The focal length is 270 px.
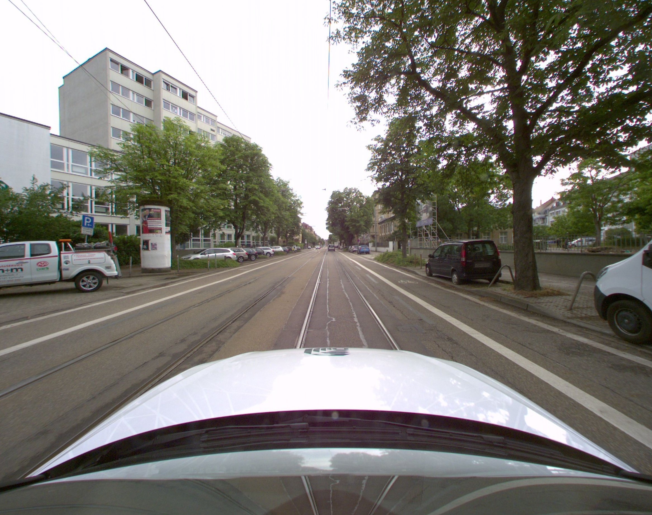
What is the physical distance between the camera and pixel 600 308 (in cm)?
507

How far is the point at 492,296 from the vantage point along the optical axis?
832 cm

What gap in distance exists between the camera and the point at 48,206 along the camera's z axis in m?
13.9

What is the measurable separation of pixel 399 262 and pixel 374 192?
6046 millimetres

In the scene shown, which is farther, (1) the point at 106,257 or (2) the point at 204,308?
(1) the point at 106,257

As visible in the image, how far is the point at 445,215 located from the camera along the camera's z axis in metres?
42.7

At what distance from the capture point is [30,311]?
6.89 m

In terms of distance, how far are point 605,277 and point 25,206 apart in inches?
774

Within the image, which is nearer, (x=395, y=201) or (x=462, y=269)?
(x=462, y=269)

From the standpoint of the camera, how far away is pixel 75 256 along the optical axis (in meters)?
9.45

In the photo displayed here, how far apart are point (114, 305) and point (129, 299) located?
2.72ft

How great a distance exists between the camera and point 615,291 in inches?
186

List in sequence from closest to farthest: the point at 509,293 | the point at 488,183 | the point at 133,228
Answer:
the point at 509,293, the point at 488,183, the point at 133,228

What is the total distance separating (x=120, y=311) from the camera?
22.6 ft

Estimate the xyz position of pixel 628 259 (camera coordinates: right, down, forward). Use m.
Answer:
(4.95, 0.02, 4.52)

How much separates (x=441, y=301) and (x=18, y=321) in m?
10.3

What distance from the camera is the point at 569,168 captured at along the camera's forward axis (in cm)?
1015

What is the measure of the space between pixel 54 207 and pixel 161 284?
756 centimetres

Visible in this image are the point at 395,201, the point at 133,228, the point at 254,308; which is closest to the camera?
the point at 254,308

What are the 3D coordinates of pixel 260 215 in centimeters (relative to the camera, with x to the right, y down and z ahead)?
(-756, -480, 3086)

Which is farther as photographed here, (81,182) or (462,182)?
(81,182)

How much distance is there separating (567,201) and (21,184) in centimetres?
6150

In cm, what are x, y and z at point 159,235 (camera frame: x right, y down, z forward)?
(-964, -129, 1556)
